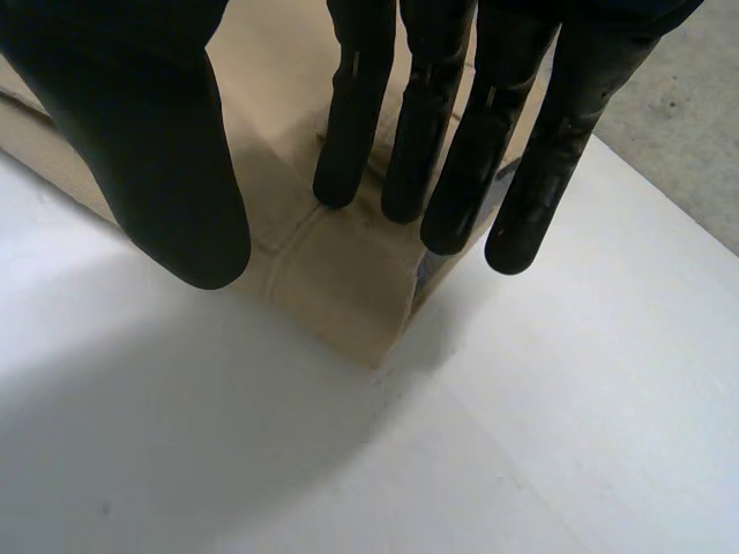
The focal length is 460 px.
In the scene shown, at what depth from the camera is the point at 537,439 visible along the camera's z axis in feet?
0.53

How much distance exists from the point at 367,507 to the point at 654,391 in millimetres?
166

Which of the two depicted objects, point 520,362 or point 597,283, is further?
point 597,283

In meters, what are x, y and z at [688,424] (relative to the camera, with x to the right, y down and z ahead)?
(0.152, 0.071, 0.212)

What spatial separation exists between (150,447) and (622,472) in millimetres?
165

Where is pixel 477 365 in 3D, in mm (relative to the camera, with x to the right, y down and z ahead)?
(42, 35, 171)

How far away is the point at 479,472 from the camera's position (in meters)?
0.14

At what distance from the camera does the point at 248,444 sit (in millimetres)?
116

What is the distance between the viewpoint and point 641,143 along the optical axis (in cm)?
56.0

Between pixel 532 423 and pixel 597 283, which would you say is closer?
pixel 532 423

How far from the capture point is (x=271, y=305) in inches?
5.66

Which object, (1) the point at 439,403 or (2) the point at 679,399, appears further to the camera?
(2) the point at 679,399

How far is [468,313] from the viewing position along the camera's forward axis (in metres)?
0.19

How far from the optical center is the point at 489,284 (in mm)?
207

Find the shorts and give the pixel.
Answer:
[334, 300]

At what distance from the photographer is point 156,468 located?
0.345 ft

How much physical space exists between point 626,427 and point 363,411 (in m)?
0.12

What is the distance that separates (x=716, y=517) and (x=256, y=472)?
0.19 meters
